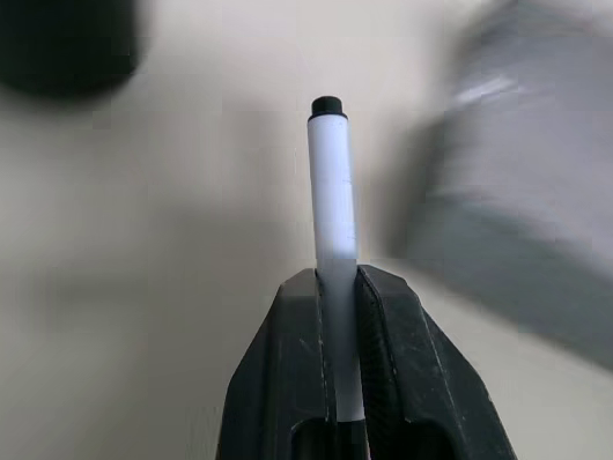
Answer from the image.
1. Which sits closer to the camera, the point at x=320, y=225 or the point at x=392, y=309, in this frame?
the point at x=392, y=309
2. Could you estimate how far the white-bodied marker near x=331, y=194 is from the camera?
10 centimetres
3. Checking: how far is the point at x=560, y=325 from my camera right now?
15 centimetres
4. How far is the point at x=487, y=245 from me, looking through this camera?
13 centimetres
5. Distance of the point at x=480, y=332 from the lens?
15 centimetres
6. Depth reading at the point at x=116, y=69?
14 centimetres
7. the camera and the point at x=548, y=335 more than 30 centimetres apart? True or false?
false
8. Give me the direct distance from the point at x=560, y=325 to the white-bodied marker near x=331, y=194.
10 centimetres
